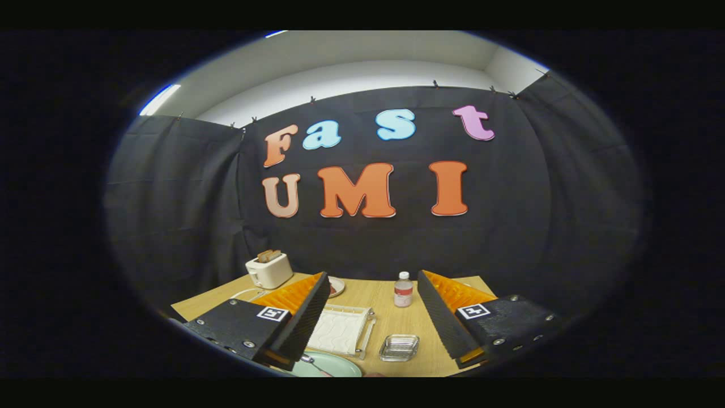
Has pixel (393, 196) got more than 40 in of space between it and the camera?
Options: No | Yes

No

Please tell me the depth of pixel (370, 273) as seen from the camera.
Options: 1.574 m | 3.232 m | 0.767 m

0.767 m

